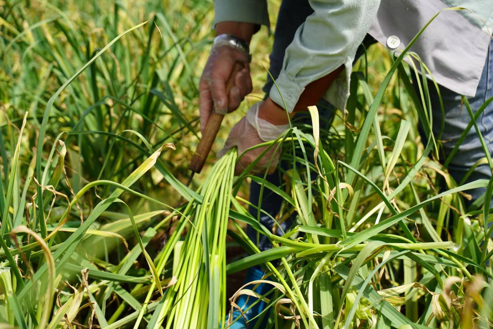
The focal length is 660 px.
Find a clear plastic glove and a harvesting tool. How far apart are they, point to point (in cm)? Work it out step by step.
Clear plastic glove: pixel (218, 82), depth ~ 108.8 cm
Harvesting tool: pixel (211, 130), depth ~ 107.0 cm
Offset across the image ~ 8.2 cm
Depth offset = 108.8 - 107.0 = 1.8 cm
Total distance = sqrt(offset across the image**2 + depth offset**2) = sqrt(8.2**2 + 1.8**2) = 8.4 cm
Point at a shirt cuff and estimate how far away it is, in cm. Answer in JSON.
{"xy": [296, 90], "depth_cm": 95.9}
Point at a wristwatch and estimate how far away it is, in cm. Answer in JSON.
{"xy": [232, 42], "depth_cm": 111.5}
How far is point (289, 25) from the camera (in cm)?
109.4
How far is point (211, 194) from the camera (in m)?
0.937
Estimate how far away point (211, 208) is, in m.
0.910
